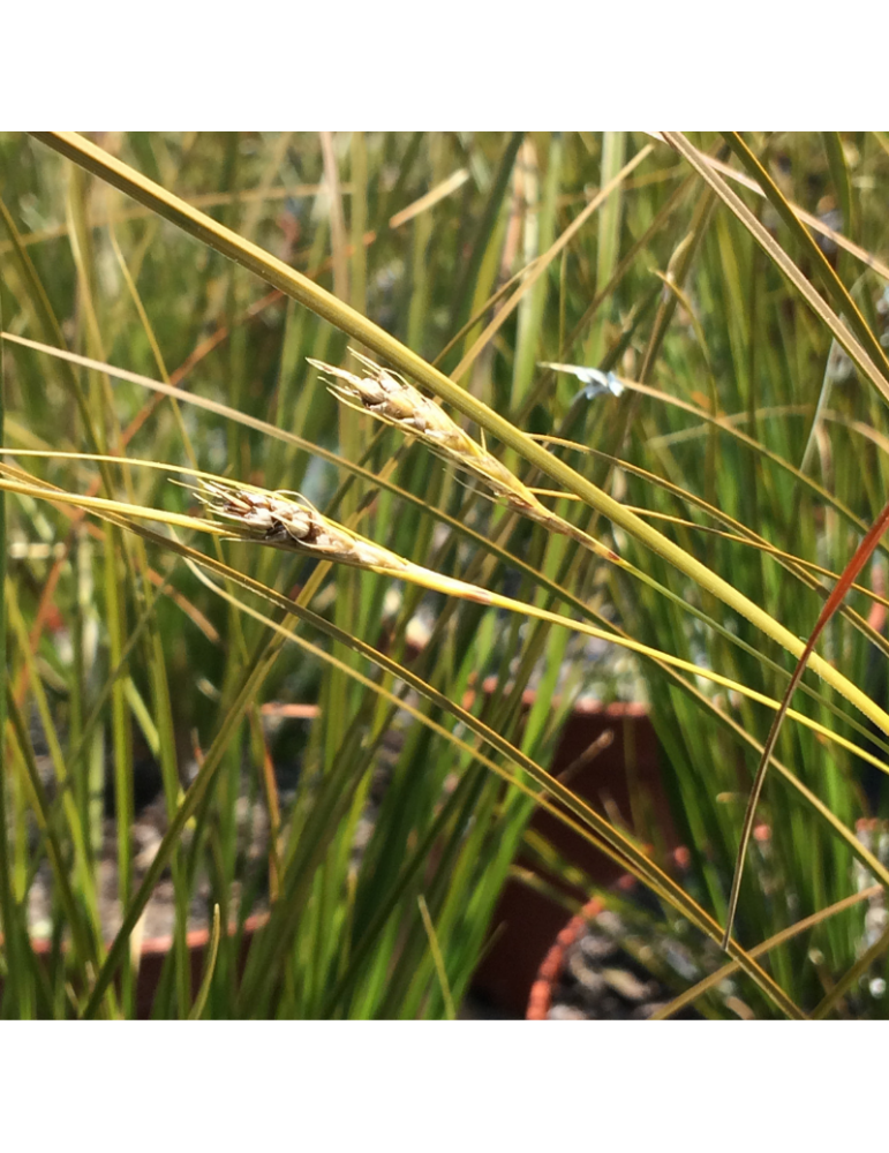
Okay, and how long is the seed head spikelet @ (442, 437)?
43 millimetres
